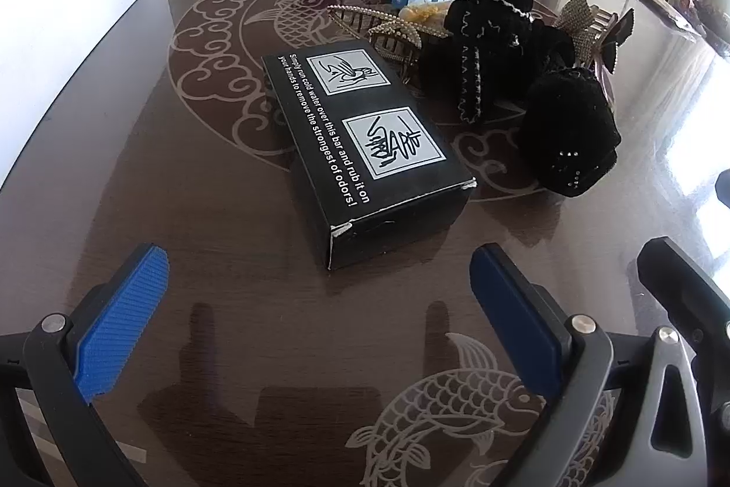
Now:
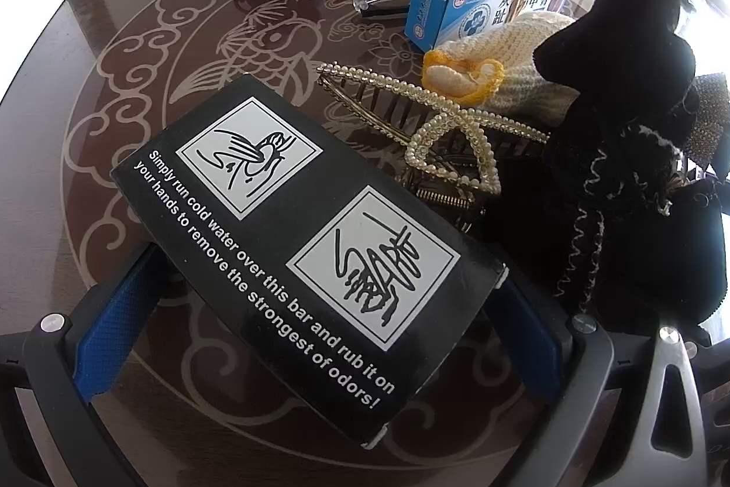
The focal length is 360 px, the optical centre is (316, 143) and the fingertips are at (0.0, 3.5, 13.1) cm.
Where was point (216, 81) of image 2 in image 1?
[273, 17]
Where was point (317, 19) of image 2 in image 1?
out of view
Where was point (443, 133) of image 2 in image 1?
[392, 30]
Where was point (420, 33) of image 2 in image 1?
out of view
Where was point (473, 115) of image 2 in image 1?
[412, 25]
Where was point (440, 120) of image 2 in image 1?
[390, 24]
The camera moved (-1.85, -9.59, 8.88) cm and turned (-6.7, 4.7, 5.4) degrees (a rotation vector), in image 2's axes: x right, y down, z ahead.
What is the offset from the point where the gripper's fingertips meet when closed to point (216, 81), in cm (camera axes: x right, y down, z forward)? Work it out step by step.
Match in image 1: (273, 17)
Lens distortion: too large to triangulate
Depth ≈ 16.4 cm
Right of the camera ≈ -4.7 cm
Down from the camera ≈ -2.9 cm
Offset = (right, down, depth) - fingertips = (-4.7, -2.9, 16.4) - (0.0, 3.5, 13.1) = (-4.7, -6.4, 3.3) cm
Is that point where the fingertips would close? no
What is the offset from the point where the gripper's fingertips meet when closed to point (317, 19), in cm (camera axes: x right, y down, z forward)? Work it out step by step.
Match in image 1: out of view, so can't triangulate
Depth ≈ 19.2 cm
Right of the camera ≈ 0.0 cm
Down from the camera ≈ -6.9 cm
Offset = (right, down, depth) - fingertips = (0.0, -6.9, 19.2) - (0.0, 3.5, 13.1) = (0.0, -10.4, 6.1) cm
Is that point where the fingertips would close? no
